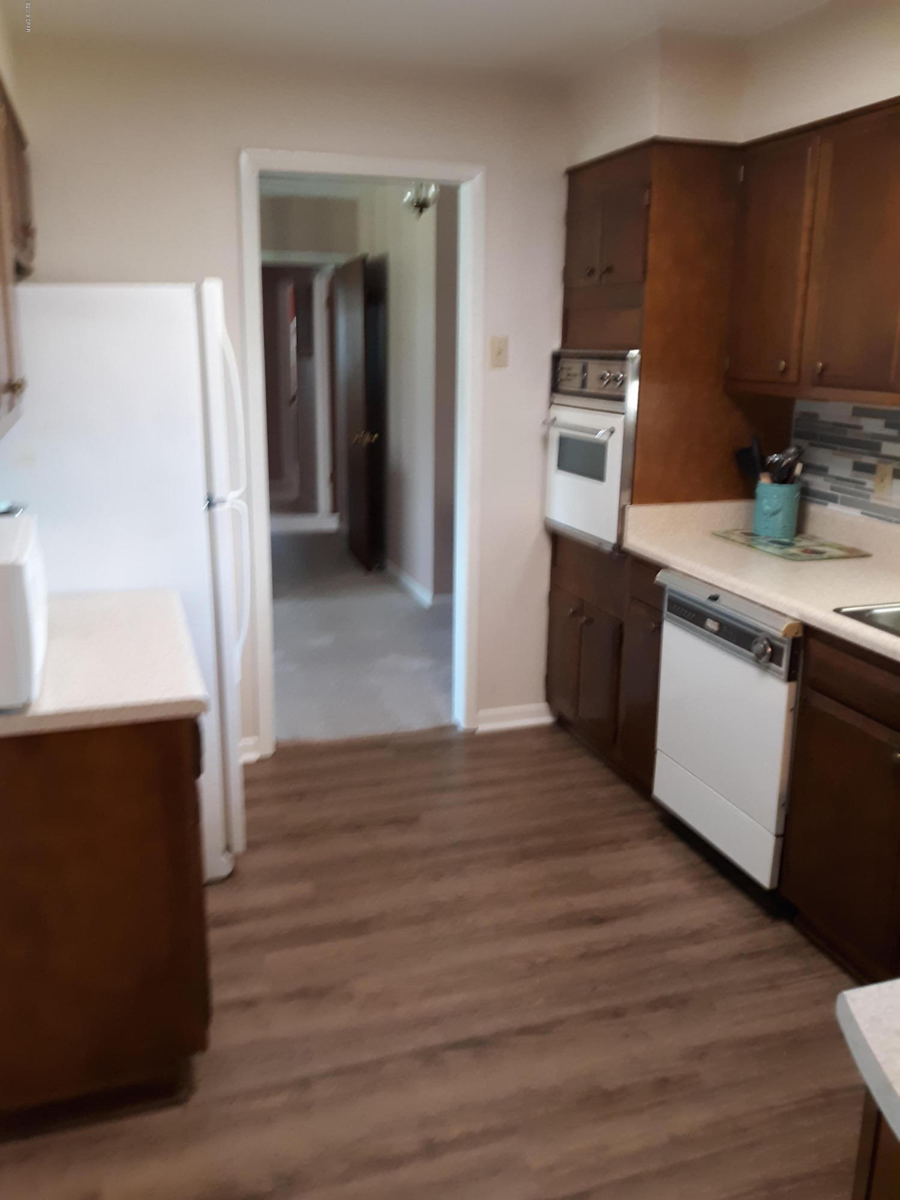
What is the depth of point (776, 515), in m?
3.133
